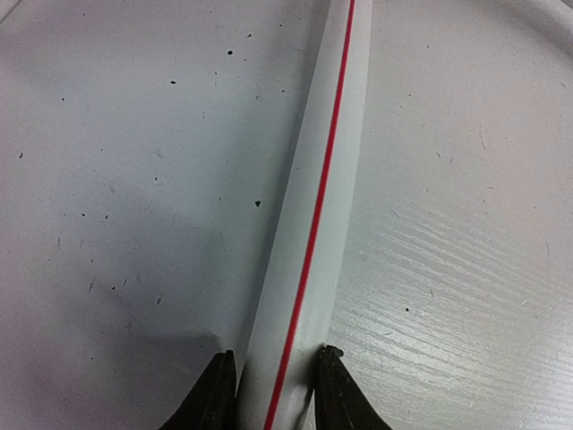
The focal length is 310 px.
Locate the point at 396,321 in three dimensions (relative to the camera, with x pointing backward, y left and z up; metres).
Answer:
(-0.109, -0.046, -0.044)

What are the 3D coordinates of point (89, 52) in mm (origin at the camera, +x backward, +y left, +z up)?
(-163, 130, 108)

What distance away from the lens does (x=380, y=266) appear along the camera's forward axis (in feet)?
0.382

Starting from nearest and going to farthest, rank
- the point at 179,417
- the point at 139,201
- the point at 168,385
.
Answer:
the point at 179,417, the point at 168,385, the point at 139,201

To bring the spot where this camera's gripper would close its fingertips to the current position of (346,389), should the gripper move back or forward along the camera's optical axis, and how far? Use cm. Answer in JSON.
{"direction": "back", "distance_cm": 2.6}

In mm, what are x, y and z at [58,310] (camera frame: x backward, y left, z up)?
(-111, 103, -47)

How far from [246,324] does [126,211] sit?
7.2cm

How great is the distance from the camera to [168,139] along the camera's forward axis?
137mm

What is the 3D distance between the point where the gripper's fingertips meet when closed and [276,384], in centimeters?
1.3

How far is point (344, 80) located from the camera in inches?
5.71

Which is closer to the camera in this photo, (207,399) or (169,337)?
(207,399)

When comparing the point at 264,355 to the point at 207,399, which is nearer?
the point at 207,399

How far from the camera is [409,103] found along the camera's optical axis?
0.465 feet

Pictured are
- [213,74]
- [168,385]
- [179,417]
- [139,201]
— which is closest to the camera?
[179,417]

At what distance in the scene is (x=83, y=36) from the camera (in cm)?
17.0

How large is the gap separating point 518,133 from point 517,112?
17 mm

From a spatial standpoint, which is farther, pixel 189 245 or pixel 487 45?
pixel 487 45

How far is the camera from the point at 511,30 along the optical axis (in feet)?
0.559

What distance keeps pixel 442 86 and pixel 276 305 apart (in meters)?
0.146

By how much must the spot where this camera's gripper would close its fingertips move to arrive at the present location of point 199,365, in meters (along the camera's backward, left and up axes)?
(-0.012, 0.031, -0.009)

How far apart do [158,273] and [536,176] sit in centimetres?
20.0

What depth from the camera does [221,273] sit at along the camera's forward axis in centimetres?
11.7

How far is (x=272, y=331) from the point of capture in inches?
4.21

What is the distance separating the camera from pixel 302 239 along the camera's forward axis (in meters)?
0.119

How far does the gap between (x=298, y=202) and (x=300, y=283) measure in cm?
3.3

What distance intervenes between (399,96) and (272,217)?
0.092 m

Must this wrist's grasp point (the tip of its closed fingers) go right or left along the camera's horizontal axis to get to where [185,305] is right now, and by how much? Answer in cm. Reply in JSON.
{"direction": "left", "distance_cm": 3.7}
